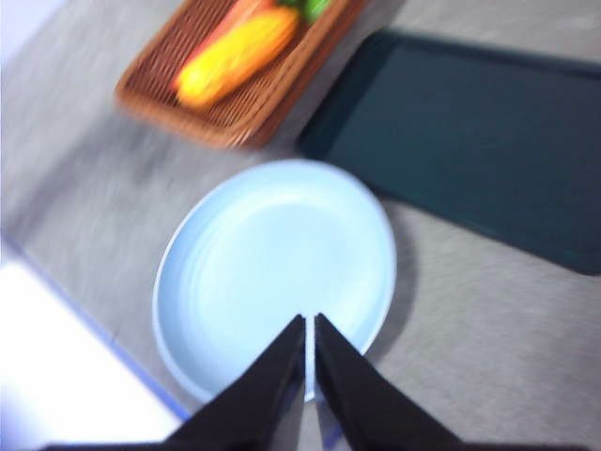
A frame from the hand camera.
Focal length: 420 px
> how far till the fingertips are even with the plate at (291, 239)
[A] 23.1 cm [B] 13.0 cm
A
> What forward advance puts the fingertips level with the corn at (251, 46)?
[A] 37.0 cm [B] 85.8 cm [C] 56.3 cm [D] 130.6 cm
A
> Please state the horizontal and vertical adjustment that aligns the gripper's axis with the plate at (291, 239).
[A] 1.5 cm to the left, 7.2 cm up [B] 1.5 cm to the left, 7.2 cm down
B
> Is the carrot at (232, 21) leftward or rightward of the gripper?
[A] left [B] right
A
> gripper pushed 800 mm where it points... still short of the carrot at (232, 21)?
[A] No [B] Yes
A
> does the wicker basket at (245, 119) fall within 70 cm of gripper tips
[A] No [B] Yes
B
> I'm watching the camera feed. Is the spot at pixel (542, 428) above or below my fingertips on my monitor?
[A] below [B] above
A
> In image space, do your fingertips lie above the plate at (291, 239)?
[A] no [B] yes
A
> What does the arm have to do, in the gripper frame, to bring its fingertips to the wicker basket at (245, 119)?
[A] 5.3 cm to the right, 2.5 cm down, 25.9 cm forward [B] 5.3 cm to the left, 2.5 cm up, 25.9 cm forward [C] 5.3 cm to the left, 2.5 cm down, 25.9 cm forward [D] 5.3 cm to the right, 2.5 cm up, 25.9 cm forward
B
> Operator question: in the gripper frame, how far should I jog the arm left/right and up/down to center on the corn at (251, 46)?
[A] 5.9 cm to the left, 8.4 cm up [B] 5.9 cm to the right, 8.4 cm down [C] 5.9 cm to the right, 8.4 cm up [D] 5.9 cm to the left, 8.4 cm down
A
